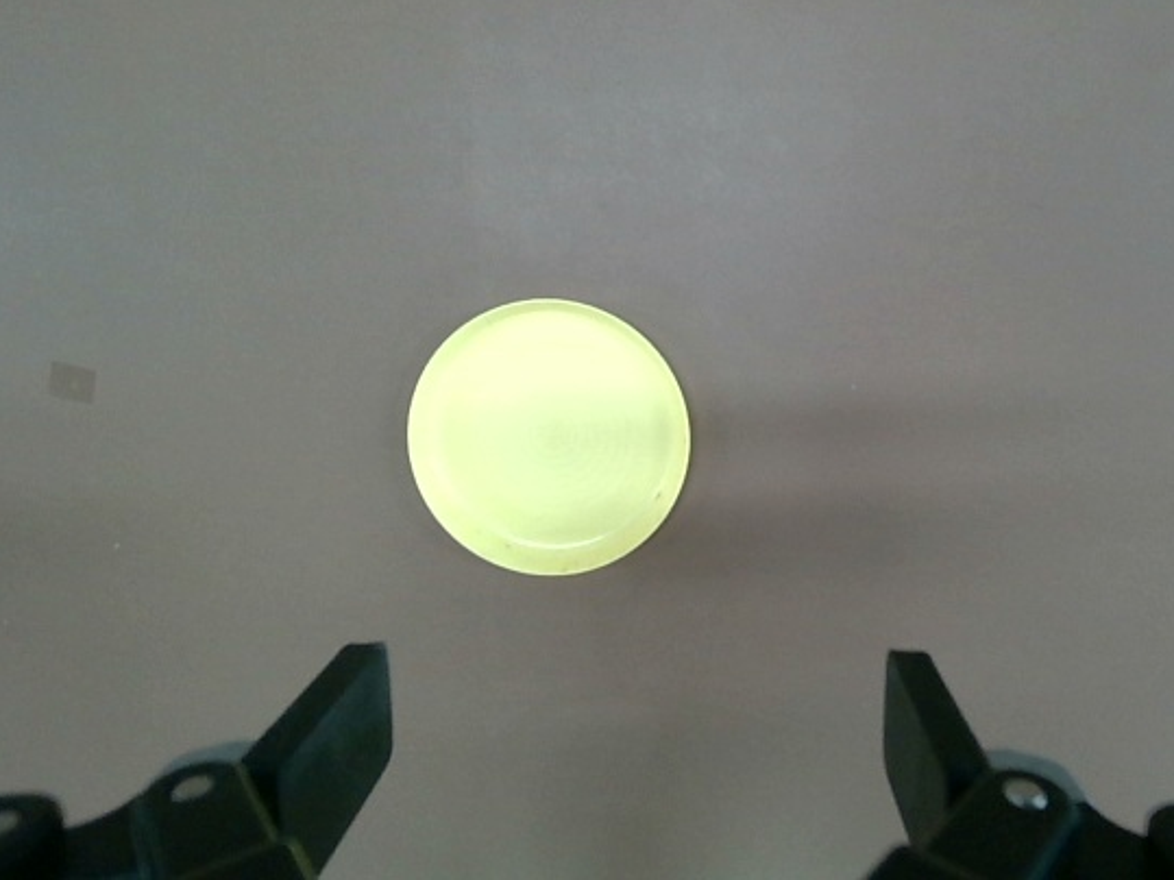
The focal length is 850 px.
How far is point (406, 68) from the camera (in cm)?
54.1
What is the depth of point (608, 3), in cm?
53.7
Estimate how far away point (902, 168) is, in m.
0.551
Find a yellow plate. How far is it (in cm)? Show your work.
Pixel: (547, 410)
Opposite edges: (408, 436), (689, 436)
Span in pixels = 689 − 408 = 281 px
True span ≈ 18.8 cm
Depth = focal length × true span ÷ span in pixels = 850 × 18.8 ÷ 281 = 56.9 cm
